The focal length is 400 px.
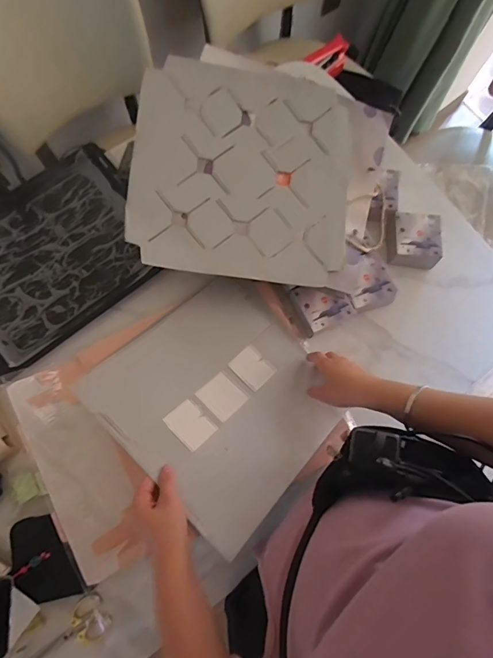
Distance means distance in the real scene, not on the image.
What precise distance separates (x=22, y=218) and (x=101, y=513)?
0.540 m

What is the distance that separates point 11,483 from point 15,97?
840 mm

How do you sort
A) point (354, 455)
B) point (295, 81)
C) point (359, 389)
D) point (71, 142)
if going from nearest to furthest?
point (354, 455), point (359, 389), point (295, 81), point (71, 142)

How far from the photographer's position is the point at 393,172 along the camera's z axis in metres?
0.743

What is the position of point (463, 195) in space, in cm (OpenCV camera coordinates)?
(60.8, -37.4, 111.5)

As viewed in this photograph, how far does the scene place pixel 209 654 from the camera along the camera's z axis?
0.382 metres

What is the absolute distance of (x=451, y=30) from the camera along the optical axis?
56.16 inches

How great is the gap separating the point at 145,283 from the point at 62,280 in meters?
0.149

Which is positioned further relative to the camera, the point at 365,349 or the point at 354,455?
the point at 365,349

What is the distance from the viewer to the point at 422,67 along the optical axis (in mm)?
1542

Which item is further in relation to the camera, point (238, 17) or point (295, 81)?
point (238, 17)

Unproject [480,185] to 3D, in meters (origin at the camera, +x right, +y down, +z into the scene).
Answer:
(0.647, -0.396, 1.100)

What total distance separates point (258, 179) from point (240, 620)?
0.695 metres

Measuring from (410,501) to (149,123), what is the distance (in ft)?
2.084

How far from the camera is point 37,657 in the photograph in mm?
581

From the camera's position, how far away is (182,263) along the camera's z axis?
616 millimetres

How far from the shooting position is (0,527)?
622mm

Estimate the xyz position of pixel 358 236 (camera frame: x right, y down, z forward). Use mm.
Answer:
(189, -157, 671)

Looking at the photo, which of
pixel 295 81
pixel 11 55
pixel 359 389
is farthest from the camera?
pixel 11 55

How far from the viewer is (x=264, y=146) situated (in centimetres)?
67.2

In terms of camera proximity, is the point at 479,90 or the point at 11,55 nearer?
the point at 11,55

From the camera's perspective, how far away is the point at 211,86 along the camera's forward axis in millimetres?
663

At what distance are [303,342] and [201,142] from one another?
375mm
